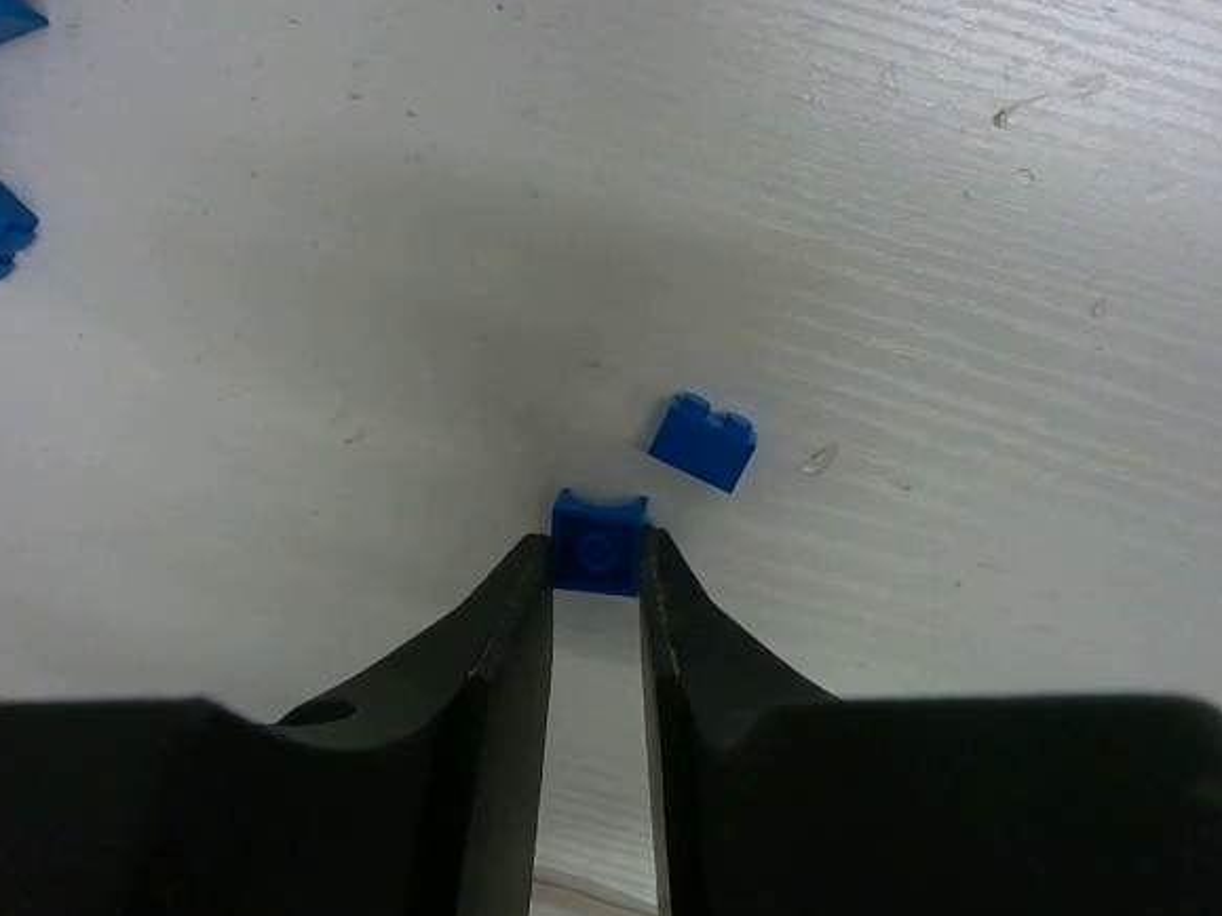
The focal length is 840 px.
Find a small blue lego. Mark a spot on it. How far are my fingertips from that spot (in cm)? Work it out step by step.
Where the fingertips would meet: at (597, 548), depth ≈ 14.9 cm
Small blue lego: at (596, 539), depth ≈ 14.7 cm
Ahead = object depth − fingertip depth = 14.7 − 14.9 = -0.2 cm
Right of the fingertips ≈ 0.0 cm
Down from the fingertips ≈ -0.2 cm
Distance = √(ahead² + right² + down²) = √((-0.2)² + 0.0² + (-0.2)²) = 0.3 cm
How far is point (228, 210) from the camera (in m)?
0.145
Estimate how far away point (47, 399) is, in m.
0.162
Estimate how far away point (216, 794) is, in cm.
3.3
